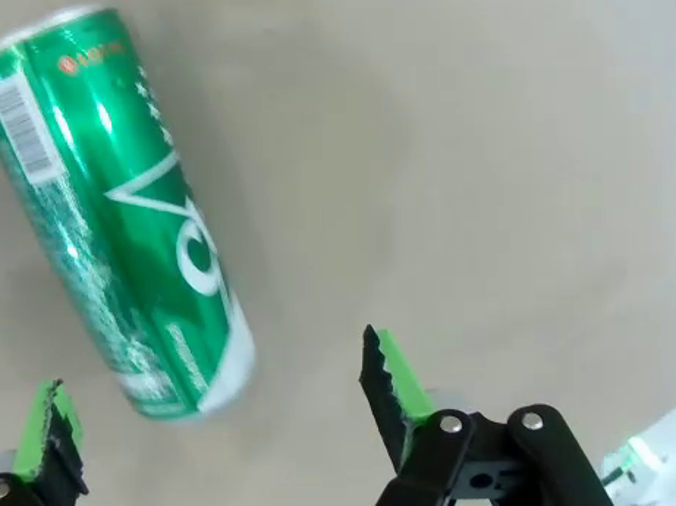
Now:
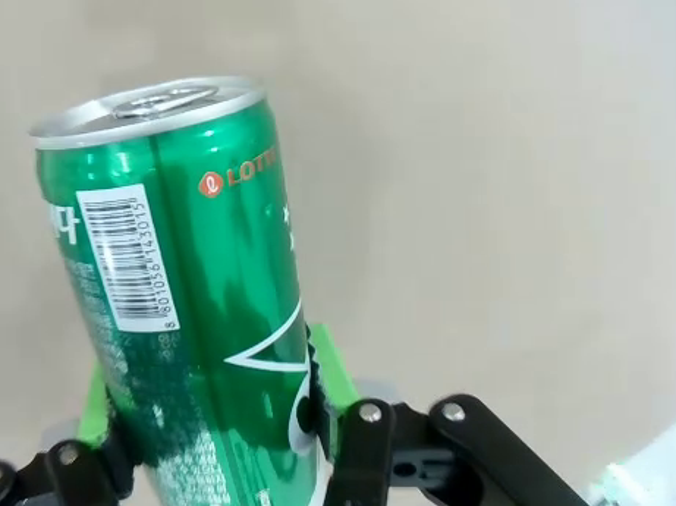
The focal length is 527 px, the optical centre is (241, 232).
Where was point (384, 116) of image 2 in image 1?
[385, 19]
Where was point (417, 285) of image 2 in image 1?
[425, 218]
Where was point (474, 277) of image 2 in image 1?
[490, 212]
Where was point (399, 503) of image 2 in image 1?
hidden
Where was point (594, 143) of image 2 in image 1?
[620, 68]
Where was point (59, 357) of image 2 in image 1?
[18, 298]
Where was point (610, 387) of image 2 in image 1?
[634, 346]
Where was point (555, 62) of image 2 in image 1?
out of view
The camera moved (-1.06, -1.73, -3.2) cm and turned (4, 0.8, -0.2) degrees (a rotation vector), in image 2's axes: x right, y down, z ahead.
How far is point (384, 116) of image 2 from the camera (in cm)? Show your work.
Match in image 1: (385, 19)
Lens distortion: too large to triangulate
Depth ≈ 22.8 cm
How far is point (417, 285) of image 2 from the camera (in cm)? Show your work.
Match in image 1: (425, 218)
Lens distortion: too large to triangulate
Depth ≈ 25.8 cm
